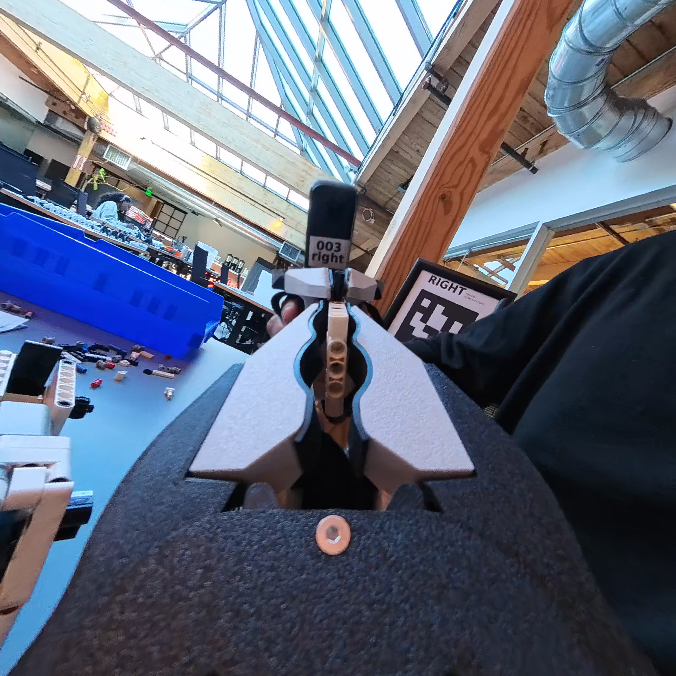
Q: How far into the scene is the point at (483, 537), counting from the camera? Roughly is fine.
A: Roughly 0.05 meters from the viewpoint.
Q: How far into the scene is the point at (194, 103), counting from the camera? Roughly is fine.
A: Roughly 4.53 meters from the viewpoint.
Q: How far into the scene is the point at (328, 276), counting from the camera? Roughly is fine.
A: Roughly 0.15 meters from the viewpoint.
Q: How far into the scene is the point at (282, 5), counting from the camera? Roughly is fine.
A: Roughly 4.44 meters from the viewpoint.
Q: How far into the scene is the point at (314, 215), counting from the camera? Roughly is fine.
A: Roughly 0.26 meters from the viewpoint.
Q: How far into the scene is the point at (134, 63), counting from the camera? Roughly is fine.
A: Roughly 4.28 meters from the viewpoint.
